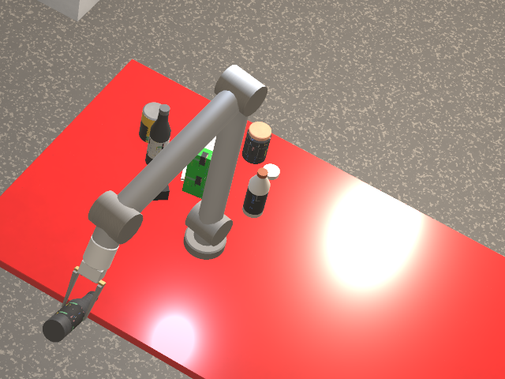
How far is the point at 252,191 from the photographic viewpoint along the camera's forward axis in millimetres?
4021

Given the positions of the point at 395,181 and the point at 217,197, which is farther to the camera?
the point at 395,181

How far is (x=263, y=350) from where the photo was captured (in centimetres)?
381.0

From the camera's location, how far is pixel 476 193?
5272mm

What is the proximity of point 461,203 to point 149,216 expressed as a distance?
1.599m

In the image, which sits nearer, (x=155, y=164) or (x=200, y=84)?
(x=155, y=164)

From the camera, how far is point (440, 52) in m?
5.743

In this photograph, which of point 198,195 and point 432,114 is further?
point 432,114

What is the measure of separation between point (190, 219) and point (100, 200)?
548 mm

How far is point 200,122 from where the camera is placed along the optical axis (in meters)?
3.478

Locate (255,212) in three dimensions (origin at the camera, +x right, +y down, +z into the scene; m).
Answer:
(0.008, 0.065, 4.082)

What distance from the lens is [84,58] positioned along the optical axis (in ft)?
17.641

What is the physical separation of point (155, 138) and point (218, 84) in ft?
1.946

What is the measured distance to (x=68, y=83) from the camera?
528.0 centimetres

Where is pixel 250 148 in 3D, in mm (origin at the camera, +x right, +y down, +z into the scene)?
(-6, -123, 4186)

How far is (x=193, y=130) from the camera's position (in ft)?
11.389

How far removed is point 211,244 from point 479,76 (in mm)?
2139
